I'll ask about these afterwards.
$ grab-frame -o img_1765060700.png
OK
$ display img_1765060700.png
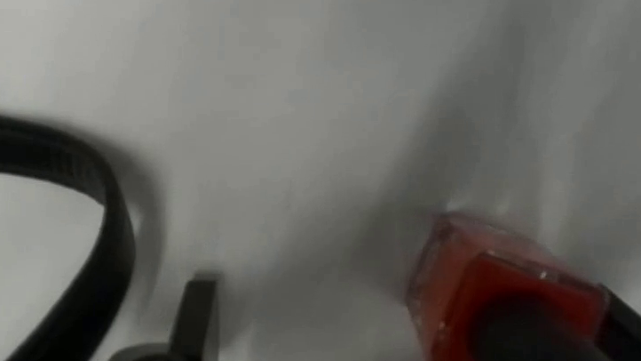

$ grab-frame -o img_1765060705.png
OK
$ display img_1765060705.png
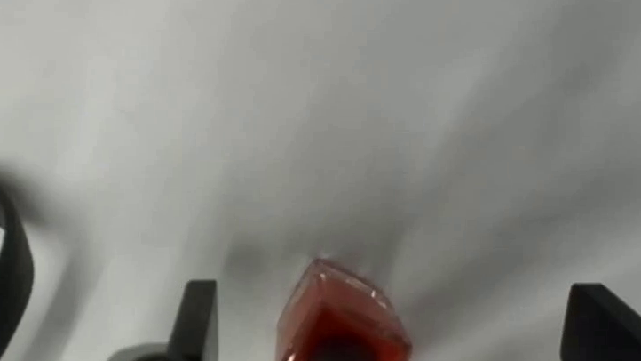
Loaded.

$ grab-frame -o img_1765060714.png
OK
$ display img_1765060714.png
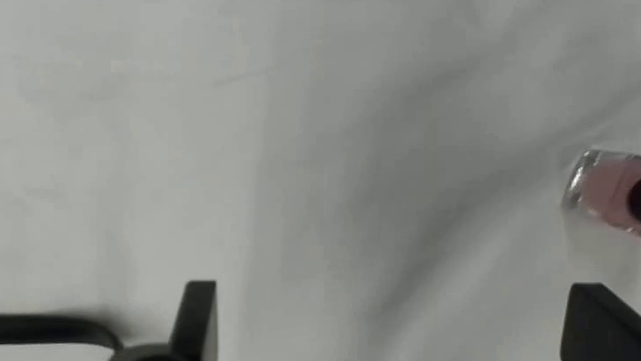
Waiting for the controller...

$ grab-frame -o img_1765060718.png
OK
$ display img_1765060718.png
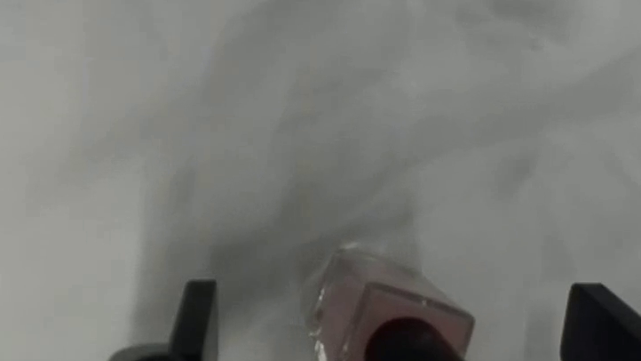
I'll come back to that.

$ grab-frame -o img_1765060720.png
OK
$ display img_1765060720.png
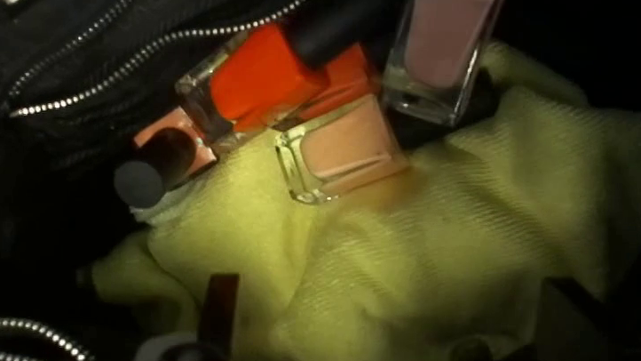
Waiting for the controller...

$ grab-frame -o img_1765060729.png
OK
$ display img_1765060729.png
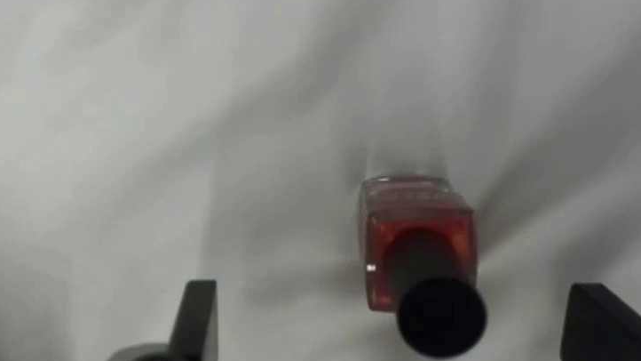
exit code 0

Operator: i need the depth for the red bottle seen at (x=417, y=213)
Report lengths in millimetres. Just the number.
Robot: 163
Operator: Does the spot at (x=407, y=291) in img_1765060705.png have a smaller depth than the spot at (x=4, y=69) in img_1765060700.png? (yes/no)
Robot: no
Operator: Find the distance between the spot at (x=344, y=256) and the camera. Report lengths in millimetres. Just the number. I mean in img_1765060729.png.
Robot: 208
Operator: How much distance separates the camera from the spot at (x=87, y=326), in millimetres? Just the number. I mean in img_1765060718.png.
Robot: 177
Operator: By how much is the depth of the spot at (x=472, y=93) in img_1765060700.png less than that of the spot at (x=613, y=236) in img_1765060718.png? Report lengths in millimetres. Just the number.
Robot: 32
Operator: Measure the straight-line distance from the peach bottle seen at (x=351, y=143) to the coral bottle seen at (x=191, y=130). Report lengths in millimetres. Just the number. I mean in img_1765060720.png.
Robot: 57
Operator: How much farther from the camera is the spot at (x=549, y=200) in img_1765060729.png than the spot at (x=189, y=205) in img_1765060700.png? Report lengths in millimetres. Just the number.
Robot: 42
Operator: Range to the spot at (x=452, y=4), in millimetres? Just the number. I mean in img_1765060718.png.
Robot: 181
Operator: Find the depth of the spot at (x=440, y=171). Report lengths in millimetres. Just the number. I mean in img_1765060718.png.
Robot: 185
